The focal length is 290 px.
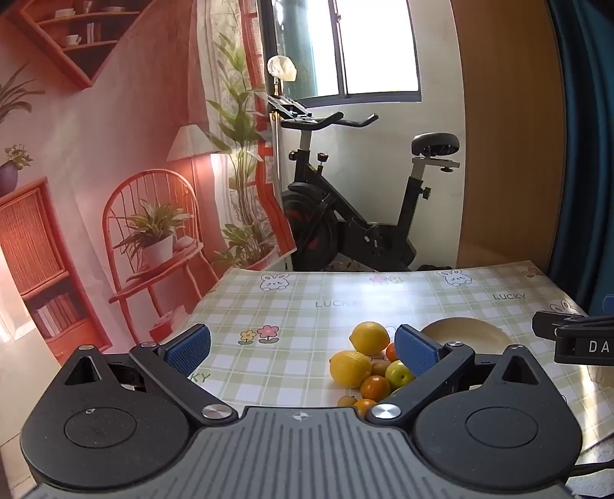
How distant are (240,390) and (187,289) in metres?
0.751

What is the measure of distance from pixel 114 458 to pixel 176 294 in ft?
3.575

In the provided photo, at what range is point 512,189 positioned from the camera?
24.97 inches

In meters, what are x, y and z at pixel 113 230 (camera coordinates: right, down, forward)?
(-0.588, -0.089, 0.761)

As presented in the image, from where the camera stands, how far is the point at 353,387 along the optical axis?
0.403 m

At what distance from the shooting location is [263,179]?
1375mm

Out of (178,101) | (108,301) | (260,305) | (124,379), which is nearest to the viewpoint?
(124,379)

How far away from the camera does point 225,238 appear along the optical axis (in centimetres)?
123.4

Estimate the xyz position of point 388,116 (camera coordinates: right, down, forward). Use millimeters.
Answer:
(454, -736, 1301)

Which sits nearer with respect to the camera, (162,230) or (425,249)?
(162,230)

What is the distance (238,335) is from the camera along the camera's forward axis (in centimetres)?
54.3

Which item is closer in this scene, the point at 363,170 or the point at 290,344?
the point at 290,344

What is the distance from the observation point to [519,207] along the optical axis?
640 mm

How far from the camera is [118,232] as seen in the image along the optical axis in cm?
77.8

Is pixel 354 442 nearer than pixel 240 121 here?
Yes

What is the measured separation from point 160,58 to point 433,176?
1.372 meters

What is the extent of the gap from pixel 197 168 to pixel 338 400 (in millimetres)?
955

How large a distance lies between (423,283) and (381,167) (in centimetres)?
100.9

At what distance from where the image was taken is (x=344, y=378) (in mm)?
385

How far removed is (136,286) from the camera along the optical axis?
2.839ft

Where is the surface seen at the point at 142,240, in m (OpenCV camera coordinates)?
(-0.530, -0.062, 0.864)

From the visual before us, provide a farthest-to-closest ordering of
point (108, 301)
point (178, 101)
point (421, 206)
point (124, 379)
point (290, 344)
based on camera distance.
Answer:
point (421, 206), point (178, 101), point (108, 301), point (290, 344), point (124, 379)

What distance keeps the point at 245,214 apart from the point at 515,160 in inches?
44.46
